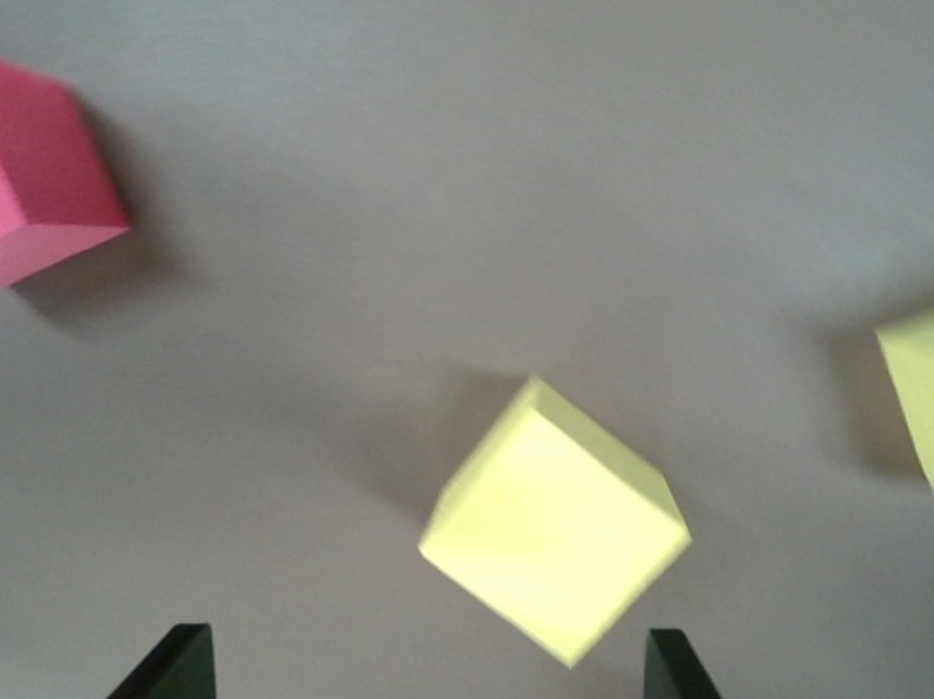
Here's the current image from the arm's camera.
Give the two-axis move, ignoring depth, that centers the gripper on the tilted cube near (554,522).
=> right: 34 millimeters and up: 17 millimeters
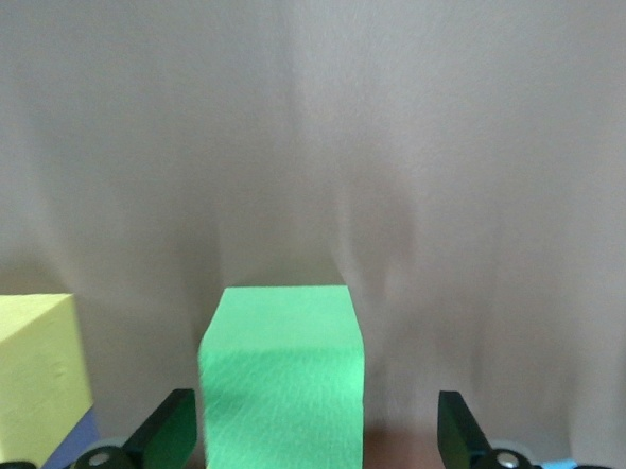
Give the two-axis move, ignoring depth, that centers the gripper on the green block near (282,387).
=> left: 11 millimeters and up: 19 millimeters
